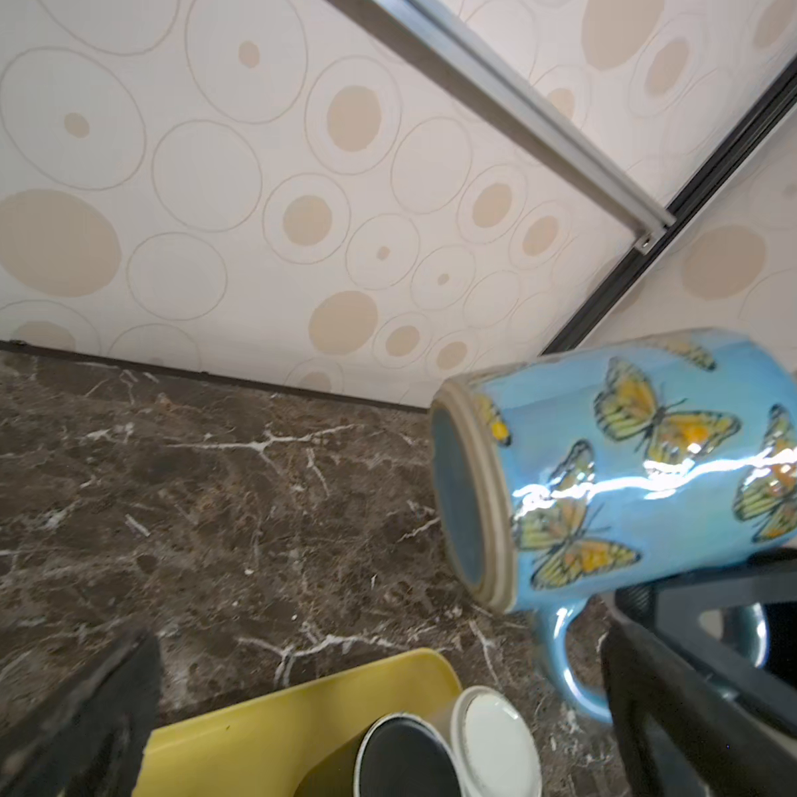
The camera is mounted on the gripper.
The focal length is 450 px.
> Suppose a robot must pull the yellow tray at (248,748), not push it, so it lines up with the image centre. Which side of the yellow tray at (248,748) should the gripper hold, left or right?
right
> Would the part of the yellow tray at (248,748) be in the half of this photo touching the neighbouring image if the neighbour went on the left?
yes
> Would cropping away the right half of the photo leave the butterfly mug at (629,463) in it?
no
